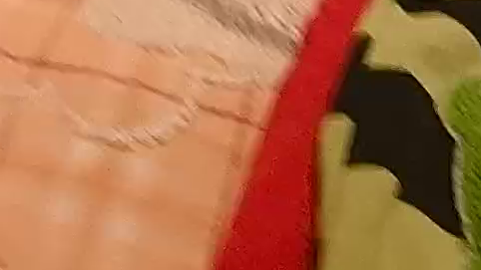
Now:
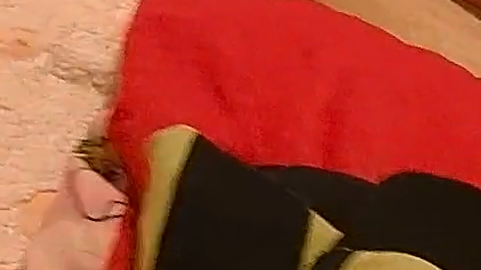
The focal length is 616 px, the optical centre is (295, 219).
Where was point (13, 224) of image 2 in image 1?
out of view
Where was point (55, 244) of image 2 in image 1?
out of view
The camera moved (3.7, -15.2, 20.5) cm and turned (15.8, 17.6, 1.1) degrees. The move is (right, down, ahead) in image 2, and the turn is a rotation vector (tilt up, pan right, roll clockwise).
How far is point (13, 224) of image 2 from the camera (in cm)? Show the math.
In image 1: out of view, so can't triangulate
Depth ≈ 19.3 cm
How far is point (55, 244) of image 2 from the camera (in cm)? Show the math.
In image 1: out of view, so can't triangulate
Depth ≈ 18.5 cm
